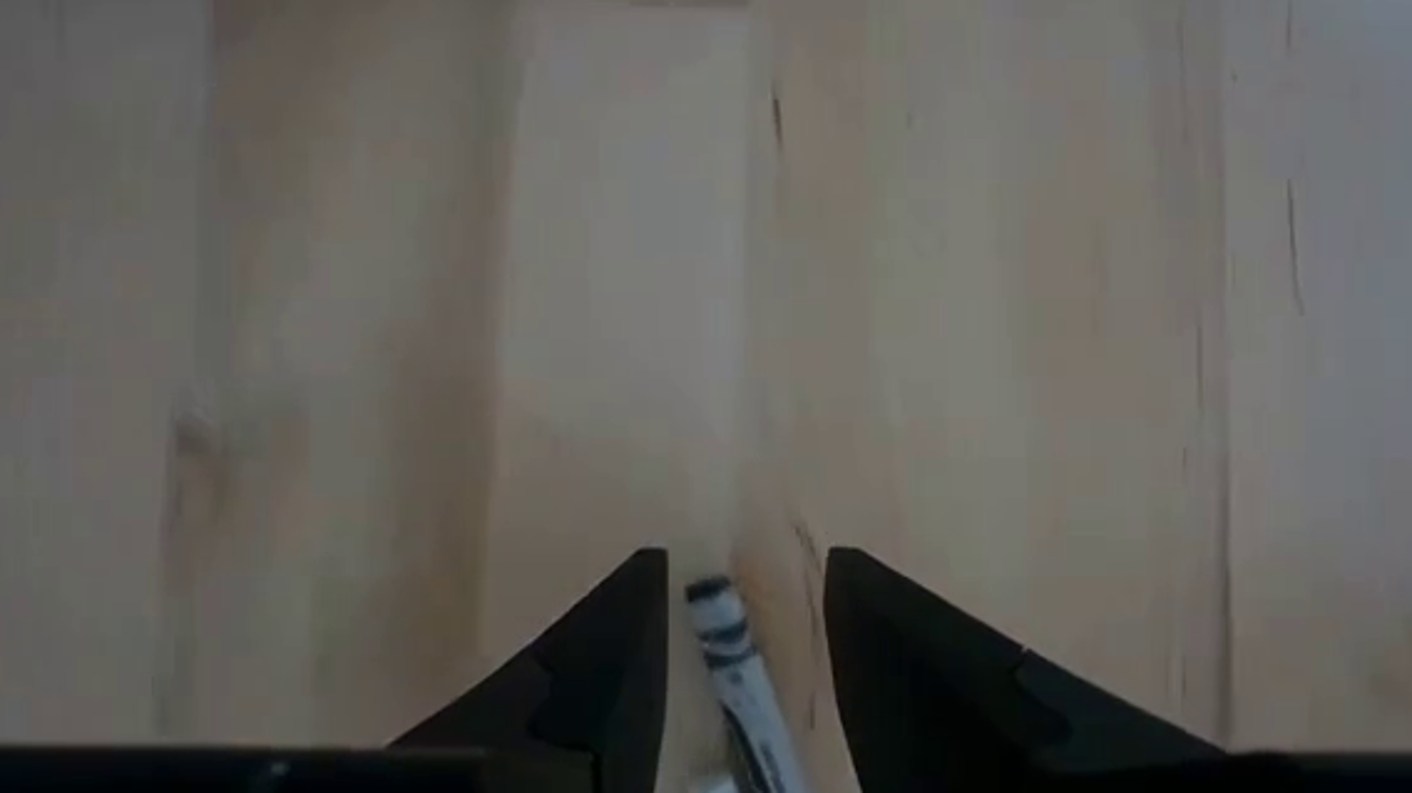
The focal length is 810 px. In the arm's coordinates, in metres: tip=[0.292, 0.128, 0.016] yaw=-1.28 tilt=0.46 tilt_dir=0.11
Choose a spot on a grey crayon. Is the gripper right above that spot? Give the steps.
Grey crayon: at (732, 704)
Where the gripper would land: (723, 557)
Error right in the picture: about 0.001 m
Error up in the picture: about -0.024 m
Picture right, in the arm's axes = (cos(yaw), sin(yaw)) = (cos(-1.28), sin(-1.28)) = (0.287, -0.958)
Picture up, in the arm's axes = (-sin(yaw), cos(yaw)) = (0.958, 0.287)
Move = error right * picture right + error up * picture up = 0.001 * (0.287, -0.958) + (-0.024) * (0.958, 0.287) = (-0.023, -0.008) m
Target = tip + move = (0.292, 0.128) + (-0.023, -0.008) = (0.269, 0.120) m
Length of the move = sqrt((-0.023)^2 + (-0.008)^2) = 0.024 m
Lined up (within 0.02 m)? 0.024 >= 0.02, so no
